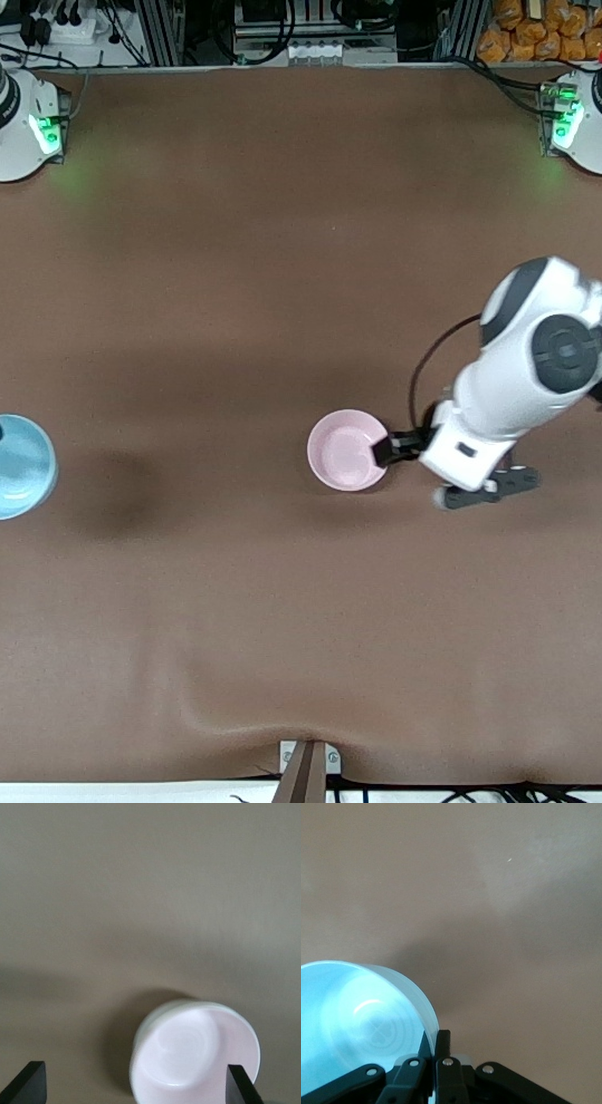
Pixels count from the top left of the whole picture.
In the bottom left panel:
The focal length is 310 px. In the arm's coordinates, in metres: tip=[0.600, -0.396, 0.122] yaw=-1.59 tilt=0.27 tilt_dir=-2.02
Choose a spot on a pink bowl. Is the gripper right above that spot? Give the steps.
Pink bowl: at (195, 1066)
Where the gripper would land: (112, 1010)
Offset right in the image ≈ 0.073 m
Offset up in the image ≈ -0.059 m
Image right, in the arm's axes = (cos(yaw), sin(yaw)) = (cos(-1.59), sin(-1.59)) = (-0.019, -1.000)
Image up, in the arm's axes = (-sin(yaw), cos(yaw)) = (1.000, -0.019)
Move = offset right × image right + offset up × image up = 0.073 × (-0.019, -1.000) + (-0.059) × (1.000, -0.019) = (-0.060, -0.072) m
Goal = tip + move = (0.600, -0.396) + (-0.060, -0.072) = (0.540, -0.468) m
Length of the move = √((-0.060)² + (-0.072)²) = 0.094 m
Lined up (within 0.02 m)? 0.094 ≥ 0.02, so no
